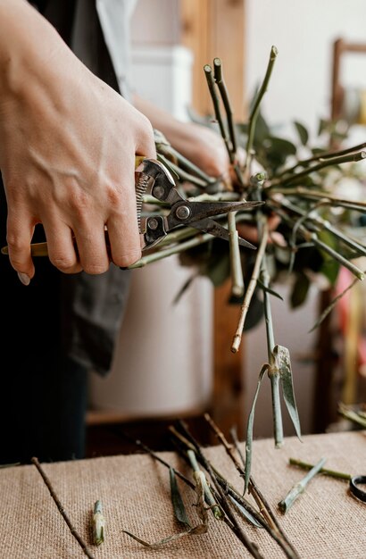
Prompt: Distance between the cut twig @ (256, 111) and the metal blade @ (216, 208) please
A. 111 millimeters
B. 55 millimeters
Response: A

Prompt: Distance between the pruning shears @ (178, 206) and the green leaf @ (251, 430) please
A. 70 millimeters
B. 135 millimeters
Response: B

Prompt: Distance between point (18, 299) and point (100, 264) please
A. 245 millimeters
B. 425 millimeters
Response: A

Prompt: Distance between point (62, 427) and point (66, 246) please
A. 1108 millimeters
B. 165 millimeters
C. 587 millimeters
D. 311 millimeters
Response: D

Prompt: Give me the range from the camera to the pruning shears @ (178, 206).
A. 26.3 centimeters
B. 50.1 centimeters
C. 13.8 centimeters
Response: B

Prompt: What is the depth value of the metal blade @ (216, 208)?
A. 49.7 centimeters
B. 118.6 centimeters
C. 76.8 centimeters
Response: A

